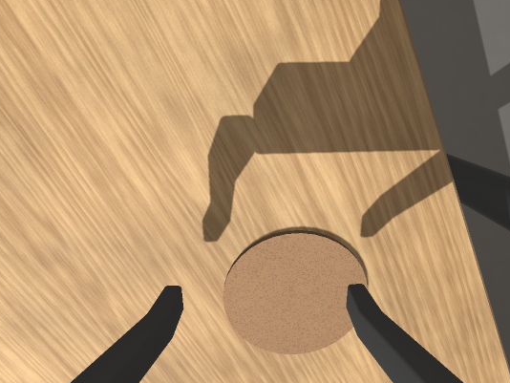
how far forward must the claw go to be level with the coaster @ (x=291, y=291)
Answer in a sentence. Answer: The forward offset of the coaster @ (x=291, y=291) from the gripper's fingertips along the gripper's axis is 3.2 cm.
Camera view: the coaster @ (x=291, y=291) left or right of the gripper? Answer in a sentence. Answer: For alignment with the coaster @ (x=291, y=291), the direction of travel is right.
